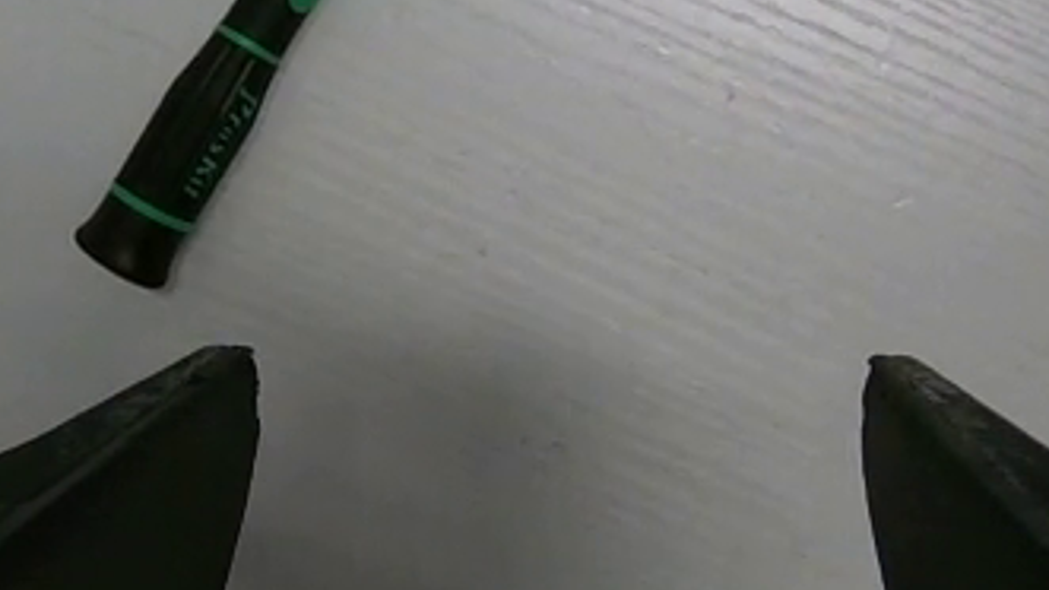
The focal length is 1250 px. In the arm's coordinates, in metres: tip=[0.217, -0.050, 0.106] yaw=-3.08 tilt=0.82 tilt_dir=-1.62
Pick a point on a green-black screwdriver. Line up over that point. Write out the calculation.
Green-black screwdriver: pixel (242, 68)
Where the gripper would land: (515, 287)
Gap right in the picture ≈ -0.051 m
Gap up in the picture ≈ 0.041 m
Picture right, in the arm's axes = (cos(yaw), sin(yaw)) = (cos(-3.08), sin(-3.08)) = (-0.998, -0.062)
Picture up, in the arm's axes = (-sin(yaw), cos(yaw)) = (0.062, -0.998)
Move = gap right · picture right + gap up · picture up = -0.051 · (-0.998, -0.062) + 0.041 · (0.062, -0.998) = (0.053, -0.038) m
Goal = tip + move = (0.217, -0.050) + (0.053, -0.038) = (0.270, -0.088) m
Length of the move = √(0.053² + (-0.038)²) = 0.065 m
Lined up already (within 0.02 m)? 0.065 ≥ 0.02, so no
